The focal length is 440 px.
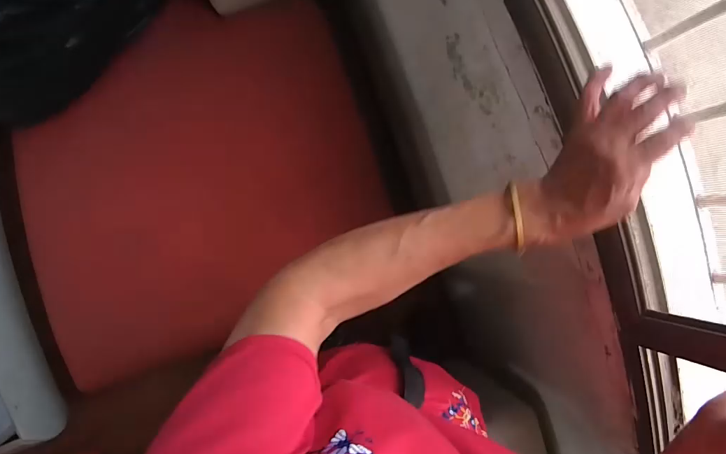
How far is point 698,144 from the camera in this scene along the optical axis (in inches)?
18.16

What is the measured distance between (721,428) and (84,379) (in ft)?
3.79

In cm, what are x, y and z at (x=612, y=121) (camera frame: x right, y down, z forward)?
(17.8, -8.0, 27.1)

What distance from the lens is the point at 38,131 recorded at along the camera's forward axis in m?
0.80

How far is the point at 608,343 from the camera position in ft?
1.48

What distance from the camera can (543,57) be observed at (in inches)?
15.75

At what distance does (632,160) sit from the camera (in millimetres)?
258

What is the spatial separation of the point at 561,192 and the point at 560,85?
15.6 cm

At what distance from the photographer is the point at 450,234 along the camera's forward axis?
32.0cm

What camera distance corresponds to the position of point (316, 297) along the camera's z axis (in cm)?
29.9

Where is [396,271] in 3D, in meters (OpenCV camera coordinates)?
(0.024, 0.033, 0.320)

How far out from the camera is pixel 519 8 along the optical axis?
404mm

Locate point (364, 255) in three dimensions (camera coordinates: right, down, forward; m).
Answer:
(0.001, 0.021, 0.314)

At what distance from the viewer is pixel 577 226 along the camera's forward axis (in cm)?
29.8
